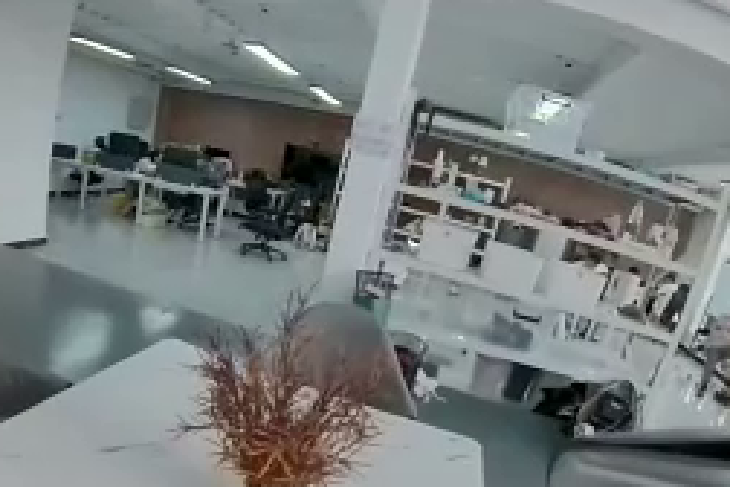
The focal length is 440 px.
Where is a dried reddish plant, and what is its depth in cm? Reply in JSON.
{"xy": [282, 404], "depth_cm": 41.2}
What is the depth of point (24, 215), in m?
3.84
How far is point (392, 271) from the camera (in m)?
2.59
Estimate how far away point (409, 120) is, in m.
2.39
